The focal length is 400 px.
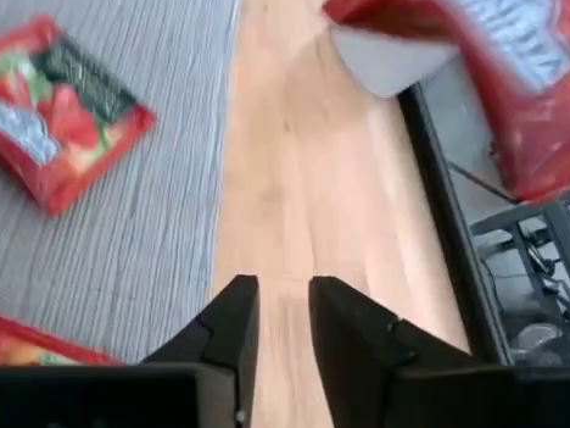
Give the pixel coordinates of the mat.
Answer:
(37,276)

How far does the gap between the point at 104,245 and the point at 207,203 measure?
0.192 ft

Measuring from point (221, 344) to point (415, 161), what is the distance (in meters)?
0.358

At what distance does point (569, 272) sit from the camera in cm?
228.1

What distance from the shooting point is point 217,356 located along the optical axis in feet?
0.196

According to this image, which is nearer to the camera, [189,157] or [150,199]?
[150,199]

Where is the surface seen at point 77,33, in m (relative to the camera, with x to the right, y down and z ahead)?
(-0.100, -0.087, 0.180)

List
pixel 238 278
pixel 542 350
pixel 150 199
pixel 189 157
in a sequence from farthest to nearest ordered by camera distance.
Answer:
pixel 542 350 → pixel 189 157 → pixel 150 199 → pixel 238 278

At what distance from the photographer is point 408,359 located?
6.2 centimetres

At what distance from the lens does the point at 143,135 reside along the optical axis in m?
0.184

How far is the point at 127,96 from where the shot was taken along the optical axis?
182 mm

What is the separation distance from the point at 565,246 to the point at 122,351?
8.881 feet

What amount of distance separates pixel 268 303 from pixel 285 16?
0.816 feet

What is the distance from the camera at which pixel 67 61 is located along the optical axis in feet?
0.543

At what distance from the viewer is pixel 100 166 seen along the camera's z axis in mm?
158

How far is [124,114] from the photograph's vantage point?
0.177 m

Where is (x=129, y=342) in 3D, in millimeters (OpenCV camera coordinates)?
(-58, 48, 142)
